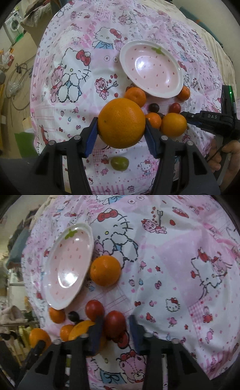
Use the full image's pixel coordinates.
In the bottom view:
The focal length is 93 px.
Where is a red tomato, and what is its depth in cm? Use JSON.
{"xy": [114, 324], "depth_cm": 11.0}
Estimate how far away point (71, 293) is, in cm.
16.9
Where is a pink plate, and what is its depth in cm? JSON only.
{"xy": [51, 291], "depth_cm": 19.9}
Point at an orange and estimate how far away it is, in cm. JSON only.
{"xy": [105, 270], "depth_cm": 10.9}
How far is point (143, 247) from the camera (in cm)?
11.1
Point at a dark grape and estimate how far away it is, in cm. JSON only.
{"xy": [73, 316], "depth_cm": 16.3}
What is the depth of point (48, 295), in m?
0.19
